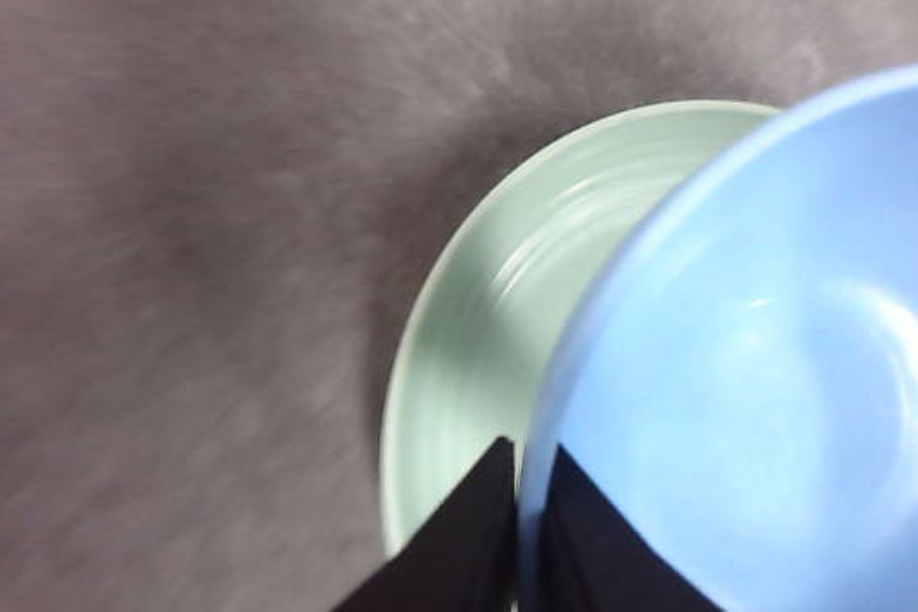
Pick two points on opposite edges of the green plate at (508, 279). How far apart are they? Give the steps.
Actual span: about 13.3 cm
Edges: (381, 488), (667, 102)
Apparent span = sqrt((667 - 381)^2 + (488 - 102)^2) = 480 px
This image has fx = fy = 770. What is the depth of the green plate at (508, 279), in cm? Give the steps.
Depth = focal length * actual span / apparent span = 770 * 13.3 / 480 = 21.3 cm
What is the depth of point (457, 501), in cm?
9.8
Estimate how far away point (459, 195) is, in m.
0.236
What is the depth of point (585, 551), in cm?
8.6
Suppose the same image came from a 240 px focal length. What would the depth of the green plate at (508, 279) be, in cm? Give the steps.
Depth = focal length * actual span / apparent span = 240 * 13.3 / 480 = 6.7 cm
